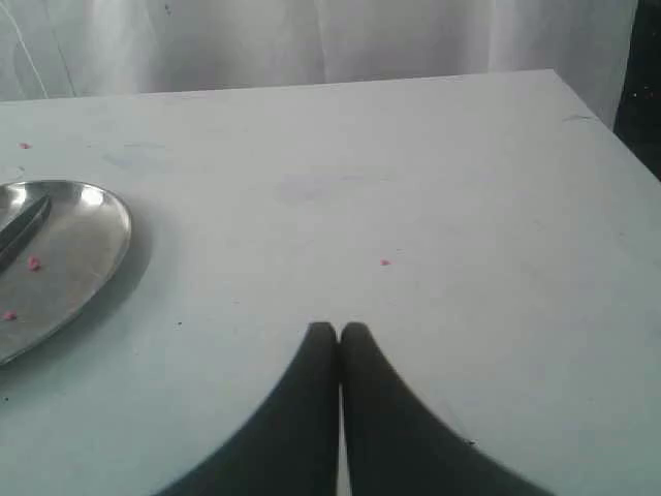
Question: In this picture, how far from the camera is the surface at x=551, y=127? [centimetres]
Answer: 56.1 cm

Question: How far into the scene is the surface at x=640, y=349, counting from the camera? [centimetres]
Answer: 30.8 cm

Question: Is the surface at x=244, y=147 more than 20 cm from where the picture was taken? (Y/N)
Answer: Y

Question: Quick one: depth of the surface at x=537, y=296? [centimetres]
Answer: 34.9 cm

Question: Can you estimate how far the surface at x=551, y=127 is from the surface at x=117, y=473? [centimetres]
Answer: 51.7 cm

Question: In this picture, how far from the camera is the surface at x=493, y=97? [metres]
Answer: 0.640 m

